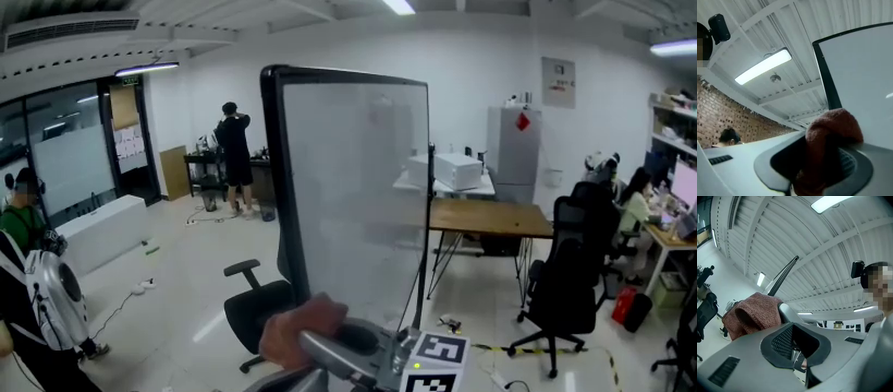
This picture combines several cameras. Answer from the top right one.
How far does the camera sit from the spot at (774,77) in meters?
Its depth is about 1.49 metres.
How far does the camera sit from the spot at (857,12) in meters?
Its depth is about 0.72 metres.
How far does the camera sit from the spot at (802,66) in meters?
Its depth is about 1.70 metres.
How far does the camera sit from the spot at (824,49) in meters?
Its depth is about 0.24 metres.
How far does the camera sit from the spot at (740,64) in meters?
Its depth is about 1.64 metres.
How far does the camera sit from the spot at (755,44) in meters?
Its depth is about 1.32 metres.
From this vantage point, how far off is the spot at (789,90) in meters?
Somewhere near 2.32 metres.
